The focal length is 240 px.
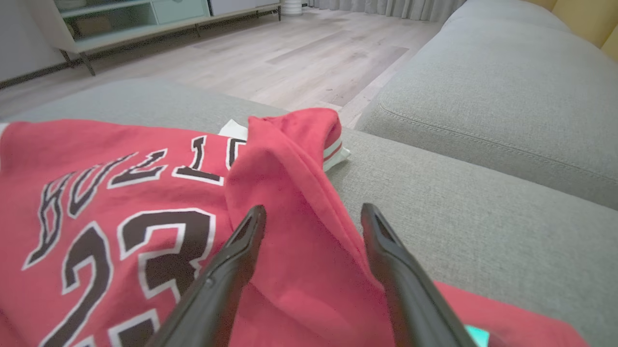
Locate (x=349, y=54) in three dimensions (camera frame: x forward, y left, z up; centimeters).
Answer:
(170.5, -28.9, 100.3)

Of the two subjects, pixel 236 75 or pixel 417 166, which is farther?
pixel 236 75

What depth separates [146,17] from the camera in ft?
5.18

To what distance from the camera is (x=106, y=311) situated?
0.09 meters

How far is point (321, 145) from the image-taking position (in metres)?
0.13

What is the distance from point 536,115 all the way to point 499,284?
0.36 metres

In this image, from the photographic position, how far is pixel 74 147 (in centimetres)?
18.1

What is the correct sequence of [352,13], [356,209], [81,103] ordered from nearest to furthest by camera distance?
[356,209]
[81,103]
[352,13]

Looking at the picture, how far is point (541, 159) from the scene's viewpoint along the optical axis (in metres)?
0.32

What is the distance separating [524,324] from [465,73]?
1.593 ft

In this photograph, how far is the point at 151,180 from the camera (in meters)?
0.12

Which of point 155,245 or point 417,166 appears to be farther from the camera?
point 417,166

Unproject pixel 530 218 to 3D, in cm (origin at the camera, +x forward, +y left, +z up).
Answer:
(18.1, -17.3, -1.9)

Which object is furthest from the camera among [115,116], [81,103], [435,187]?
[81,103]

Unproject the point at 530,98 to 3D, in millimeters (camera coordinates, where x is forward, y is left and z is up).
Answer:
(374, -361, 155)

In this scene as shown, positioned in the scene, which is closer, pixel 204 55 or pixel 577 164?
pixel 577 164

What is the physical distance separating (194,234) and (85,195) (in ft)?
0.25

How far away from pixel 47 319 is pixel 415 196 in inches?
9.08

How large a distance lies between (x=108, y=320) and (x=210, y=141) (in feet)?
0.38

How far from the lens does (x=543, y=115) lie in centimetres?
34.6

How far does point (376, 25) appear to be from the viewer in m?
2.41

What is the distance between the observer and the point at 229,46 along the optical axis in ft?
5.98

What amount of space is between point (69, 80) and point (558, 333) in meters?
2.21
